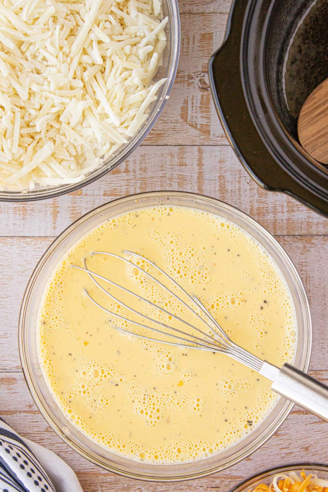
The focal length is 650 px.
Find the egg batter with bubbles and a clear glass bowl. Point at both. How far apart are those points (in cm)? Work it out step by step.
Egg batter with bubbles: pixel (154, 372), depth ≈ 50.1 cm
Clear glass bowl: pixel (42, 386), depth ≈ 51.6 cm
Difference in the image plane ≈ 9.0 cm
Depth difference = 51.6 - 50.1 = 1.5 cm
Straight-line distance = √(difference in the image plane² + depth difference²) = √(9.0² + 1.5²) = 9.1 cm
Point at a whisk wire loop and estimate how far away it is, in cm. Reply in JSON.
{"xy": [184, 342], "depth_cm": 50.3}
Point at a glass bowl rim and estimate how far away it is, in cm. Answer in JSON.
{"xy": [89, 452], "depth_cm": 51.2}
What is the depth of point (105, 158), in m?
0.47
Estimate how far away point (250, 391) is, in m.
0.51
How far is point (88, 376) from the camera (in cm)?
50.4
